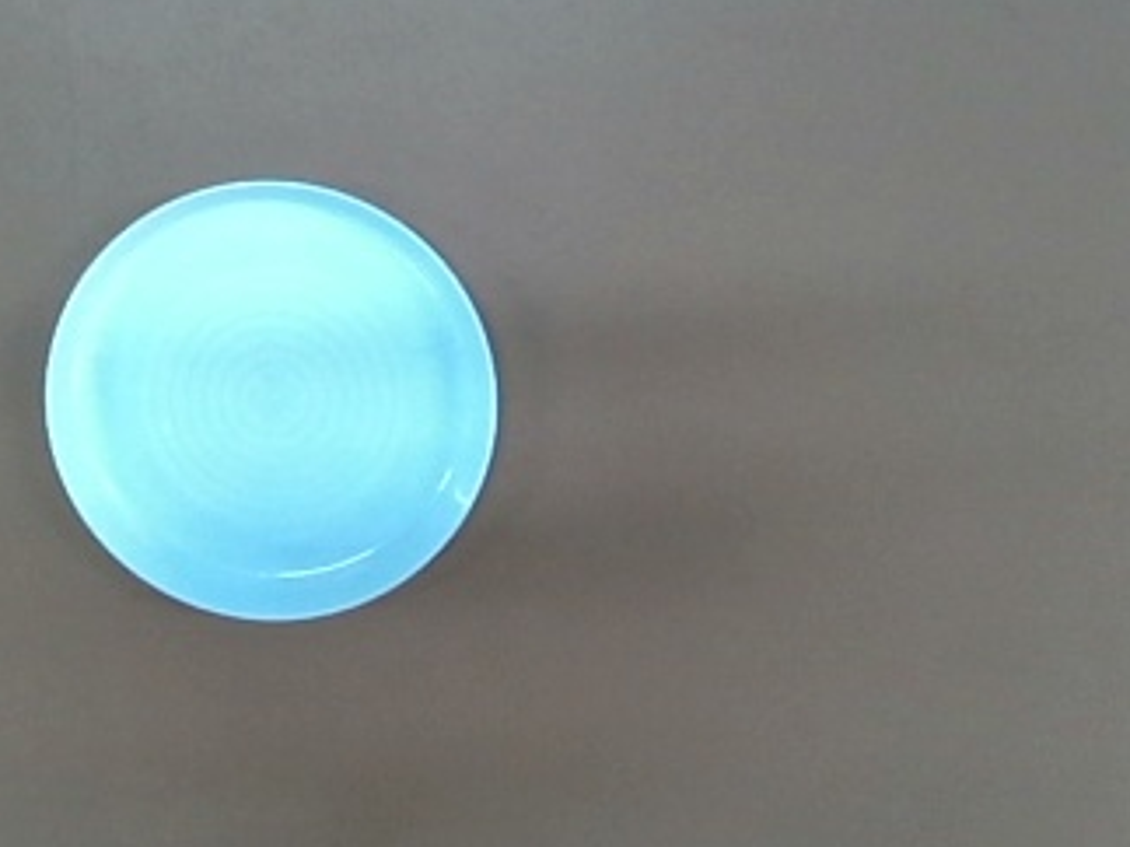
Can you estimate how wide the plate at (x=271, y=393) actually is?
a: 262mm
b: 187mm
b

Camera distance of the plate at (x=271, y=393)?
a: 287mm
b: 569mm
b

